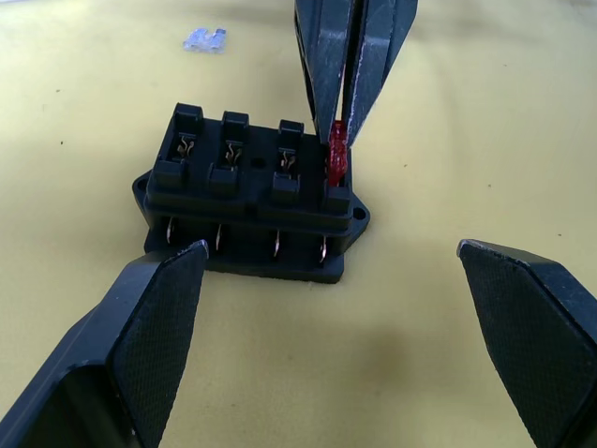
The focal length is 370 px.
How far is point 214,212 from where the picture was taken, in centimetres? 11.4 centimetres
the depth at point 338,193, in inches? 4.3 inches
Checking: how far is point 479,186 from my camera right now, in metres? 0.149 metres
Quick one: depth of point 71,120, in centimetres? 15.8 centimetres
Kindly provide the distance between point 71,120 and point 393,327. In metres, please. 0.154 metres
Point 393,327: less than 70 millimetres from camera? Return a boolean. False
